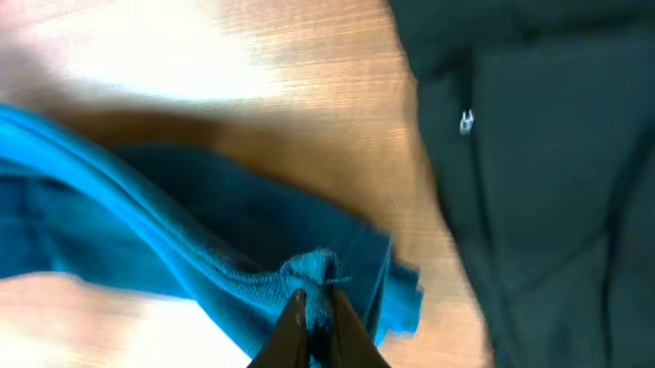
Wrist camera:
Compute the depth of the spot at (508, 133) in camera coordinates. 0.173 meters
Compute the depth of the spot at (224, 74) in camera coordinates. 0.250 meters
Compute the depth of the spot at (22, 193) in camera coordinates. 0.290 meters
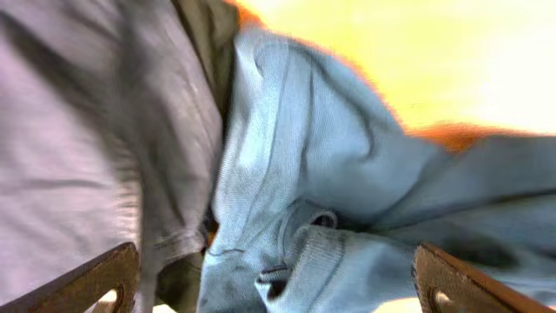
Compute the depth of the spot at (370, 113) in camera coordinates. 0.215 meters
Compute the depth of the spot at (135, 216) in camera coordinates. 0.155 meters
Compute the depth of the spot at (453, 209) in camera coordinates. 0.206 meters
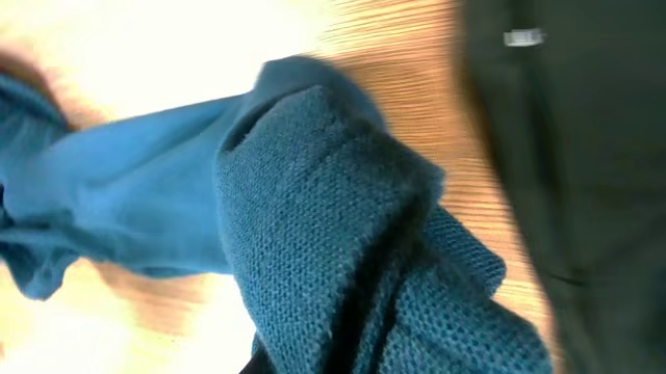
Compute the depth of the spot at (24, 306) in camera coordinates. 0.498 meters
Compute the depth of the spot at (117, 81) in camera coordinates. 0.299 meters
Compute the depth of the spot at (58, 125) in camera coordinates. 0.340 meters
